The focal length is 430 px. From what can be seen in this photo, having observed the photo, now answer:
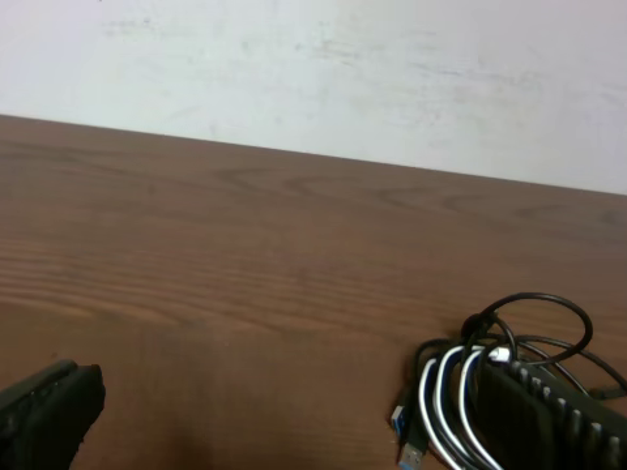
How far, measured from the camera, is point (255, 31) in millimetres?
517

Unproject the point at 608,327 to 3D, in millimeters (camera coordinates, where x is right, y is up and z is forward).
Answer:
(269, -84, 398)

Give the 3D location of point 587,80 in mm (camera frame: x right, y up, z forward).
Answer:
(365, 207, 579)

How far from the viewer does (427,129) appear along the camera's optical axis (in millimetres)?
601

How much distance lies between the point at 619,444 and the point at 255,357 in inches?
10.17

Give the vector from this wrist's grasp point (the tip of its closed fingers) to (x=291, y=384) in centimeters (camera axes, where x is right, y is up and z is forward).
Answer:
(-0.9, -6.7, 19.2)

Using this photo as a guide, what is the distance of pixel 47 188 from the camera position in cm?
43.2

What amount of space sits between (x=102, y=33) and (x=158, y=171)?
7.40 inches

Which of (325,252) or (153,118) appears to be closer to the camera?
(325,252)

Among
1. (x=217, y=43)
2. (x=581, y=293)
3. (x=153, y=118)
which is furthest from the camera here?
(x=153, y=118)

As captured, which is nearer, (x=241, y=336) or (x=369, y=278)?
(x=241, y=336)

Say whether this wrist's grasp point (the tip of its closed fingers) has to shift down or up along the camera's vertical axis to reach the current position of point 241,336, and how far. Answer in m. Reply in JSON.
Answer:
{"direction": "down", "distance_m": 0.041}

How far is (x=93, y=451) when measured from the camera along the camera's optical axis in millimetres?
227

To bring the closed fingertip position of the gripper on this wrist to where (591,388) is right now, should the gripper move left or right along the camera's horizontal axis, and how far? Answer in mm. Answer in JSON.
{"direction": "right", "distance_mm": 217}

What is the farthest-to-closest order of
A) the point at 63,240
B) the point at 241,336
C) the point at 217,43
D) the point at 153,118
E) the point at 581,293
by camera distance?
the point at 153,118, the point at 217,43, the point at 581,293, the point at 63,240, the point at 241,336

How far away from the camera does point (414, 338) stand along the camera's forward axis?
342mm

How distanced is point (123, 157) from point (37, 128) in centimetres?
14.1

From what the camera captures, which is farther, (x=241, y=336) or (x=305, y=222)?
(x=305, y=222)

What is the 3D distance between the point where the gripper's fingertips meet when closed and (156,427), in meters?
0.191

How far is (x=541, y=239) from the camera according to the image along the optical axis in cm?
51.5

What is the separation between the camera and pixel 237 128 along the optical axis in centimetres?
58.1

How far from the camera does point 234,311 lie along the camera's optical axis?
1.096ft

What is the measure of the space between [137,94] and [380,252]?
1.245ft

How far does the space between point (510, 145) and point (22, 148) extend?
0.649 meters

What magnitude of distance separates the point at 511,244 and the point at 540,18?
0.286m

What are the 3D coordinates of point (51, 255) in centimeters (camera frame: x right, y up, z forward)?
(-22.4, -1.7, 35.0)

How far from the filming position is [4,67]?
20.42 inches
